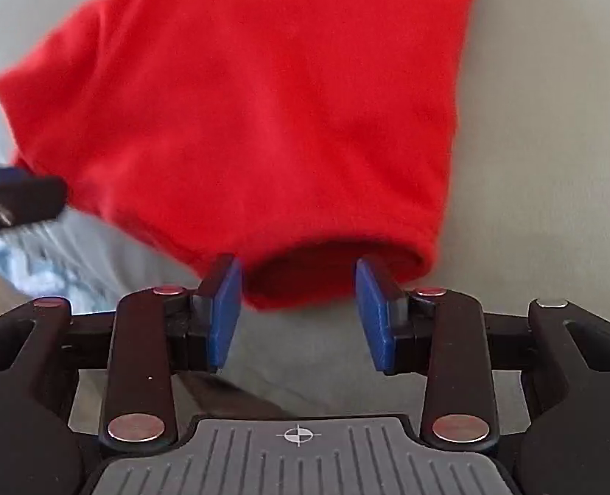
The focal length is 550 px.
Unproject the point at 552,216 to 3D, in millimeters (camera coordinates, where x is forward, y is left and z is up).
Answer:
(219, -106, 10)

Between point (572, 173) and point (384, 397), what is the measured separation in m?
0.127

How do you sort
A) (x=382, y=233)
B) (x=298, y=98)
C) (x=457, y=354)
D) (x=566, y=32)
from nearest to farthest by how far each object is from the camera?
1. (x=457, y=354)
2. (x=382, y=233)
3. (x=298, y=98)
4. (x=566, y=32)

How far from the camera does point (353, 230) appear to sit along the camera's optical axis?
194 mm

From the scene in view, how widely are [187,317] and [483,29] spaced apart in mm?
241

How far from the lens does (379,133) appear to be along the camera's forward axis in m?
0.216

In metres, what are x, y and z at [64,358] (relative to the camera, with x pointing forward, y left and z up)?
(0.083, 0.039, -0.019)

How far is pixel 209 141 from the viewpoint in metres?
0.226

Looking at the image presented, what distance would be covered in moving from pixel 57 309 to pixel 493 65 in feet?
0.790

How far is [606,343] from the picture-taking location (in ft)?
0.263

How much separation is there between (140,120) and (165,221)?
0.056m

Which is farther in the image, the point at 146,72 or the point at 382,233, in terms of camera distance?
the point at 146,72

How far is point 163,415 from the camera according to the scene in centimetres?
6.5

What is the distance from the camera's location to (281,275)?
21.2cm

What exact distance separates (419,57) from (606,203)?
0.108 metres

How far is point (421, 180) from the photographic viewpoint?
21.0 cm

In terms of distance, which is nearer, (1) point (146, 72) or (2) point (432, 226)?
(2) point (432, 226)

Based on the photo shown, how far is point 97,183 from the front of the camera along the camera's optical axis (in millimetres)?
232

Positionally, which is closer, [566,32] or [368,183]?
[368,183]

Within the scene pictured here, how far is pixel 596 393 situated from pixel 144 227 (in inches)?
7.37

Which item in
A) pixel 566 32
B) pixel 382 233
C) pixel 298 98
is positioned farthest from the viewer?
pixel 566 32

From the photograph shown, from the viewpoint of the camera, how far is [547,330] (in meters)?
0.084

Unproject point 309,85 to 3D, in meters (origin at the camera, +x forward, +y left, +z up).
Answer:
(0.228, -0.002, 0.069)
